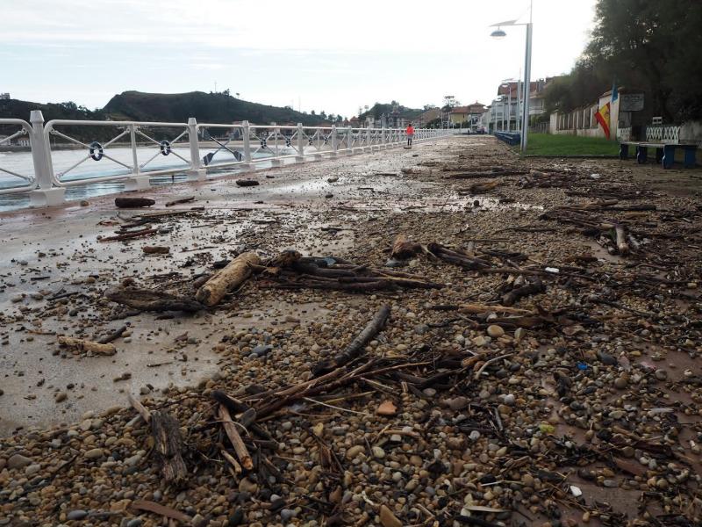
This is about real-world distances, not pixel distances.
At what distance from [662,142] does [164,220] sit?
16169 mm

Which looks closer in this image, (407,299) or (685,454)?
(685,454)

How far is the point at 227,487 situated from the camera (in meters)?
2.04

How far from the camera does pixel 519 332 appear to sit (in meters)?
3.25

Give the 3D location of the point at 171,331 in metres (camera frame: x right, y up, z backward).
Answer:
(-1.11, -0.42, -3.47)

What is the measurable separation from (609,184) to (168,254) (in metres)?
8.71

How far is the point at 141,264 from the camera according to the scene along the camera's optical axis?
5051mm

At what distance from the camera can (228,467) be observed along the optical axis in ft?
6.97

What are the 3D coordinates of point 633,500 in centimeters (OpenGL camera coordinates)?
(98, -82, -193)

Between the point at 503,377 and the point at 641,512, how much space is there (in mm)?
975

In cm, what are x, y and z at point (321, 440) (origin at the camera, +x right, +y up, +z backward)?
(-12, -72, -228)

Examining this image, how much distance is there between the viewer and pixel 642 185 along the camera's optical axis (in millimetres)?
10688

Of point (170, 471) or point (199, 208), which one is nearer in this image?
point (170, 471)

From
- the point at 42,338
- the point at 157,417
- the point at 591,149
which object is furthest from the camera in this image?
the point at 591,149

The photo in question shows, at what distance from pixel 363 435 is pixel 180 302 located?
1930mm

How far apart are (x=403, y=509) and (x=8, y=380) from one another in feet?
7.01

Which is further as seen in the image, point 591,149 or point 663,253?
point 591,149

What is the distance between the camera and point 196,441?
2289mm

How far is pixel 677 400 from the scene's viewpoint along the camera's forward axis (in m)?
2.54

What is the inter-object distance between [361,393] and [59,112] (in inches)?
715

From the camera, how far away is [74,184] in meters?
10.5

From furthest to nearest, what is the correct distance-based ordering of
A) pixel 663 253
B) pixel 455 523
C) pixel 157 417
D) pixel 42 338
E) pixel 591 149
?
pixel 591 149
pixel 663 253
pixel 42 338
pixel 157 417
pixel 455 523

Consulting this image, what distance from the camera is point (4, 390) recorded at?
2744mm
